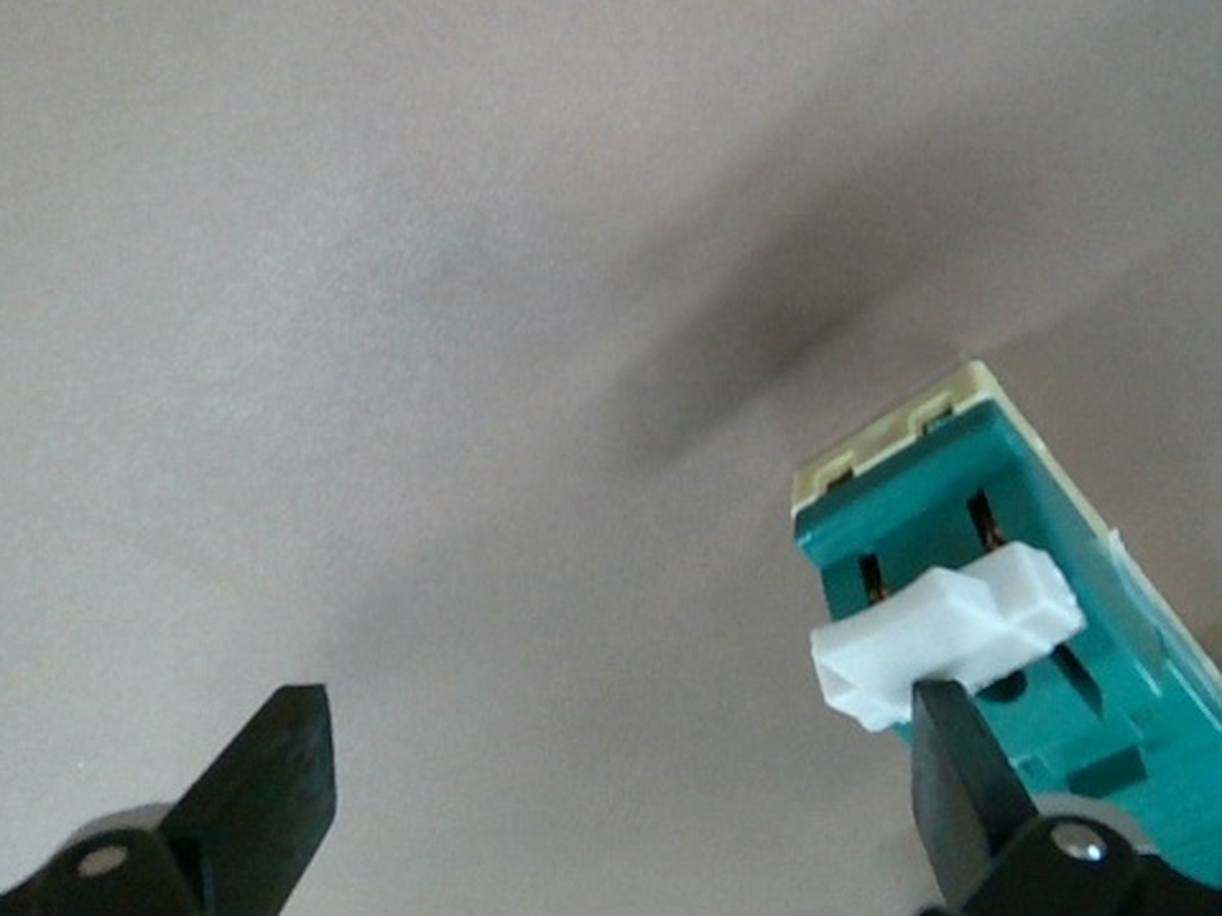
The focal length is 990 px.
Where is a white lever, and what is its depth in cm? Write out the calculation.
Position in the image: (942, 636)
Edge pixels: (823, 695), (1062, 575)
Span in the image = sqrt((1062 - 823)^2 + (695 - 575)^2) = 267 px
True span ≈ 4.2 cm
Depth = focal length * true span / span in the image = 990 * 4.2 / 267 = 15.6 cm
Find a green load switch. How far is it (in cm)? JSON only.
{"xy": [1149, 718], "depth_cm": 17.1}
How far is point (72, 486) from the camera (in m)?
0.230
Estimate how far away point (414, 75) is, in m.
0.182
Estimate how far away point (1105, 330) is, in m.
0.180
